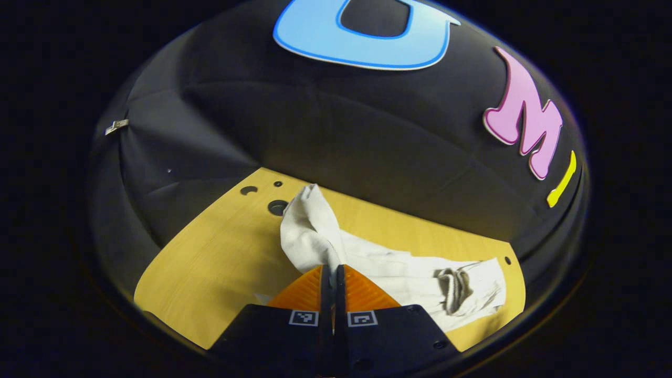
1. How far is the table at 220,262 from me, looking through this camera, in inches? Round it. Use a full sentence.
Along the camera's viewing axis, the table at 220,262 is 8 in out.
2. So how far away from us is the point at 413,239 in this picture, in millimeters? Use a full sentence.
The z-distance from the camera to the point at 413,239 is 383 mm.
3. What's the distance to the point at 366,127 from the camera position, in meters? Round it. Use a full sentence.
Seen from the camera, the point at 366,127 lies at a depth of 0.29 m.
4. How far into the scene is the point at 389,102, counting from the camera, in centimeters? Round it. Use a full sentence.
The depth of the point at 389,102 is 23 cm.
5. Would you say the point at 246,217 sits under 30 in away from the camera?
Yes
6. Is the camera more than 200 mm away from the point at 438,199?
Yes
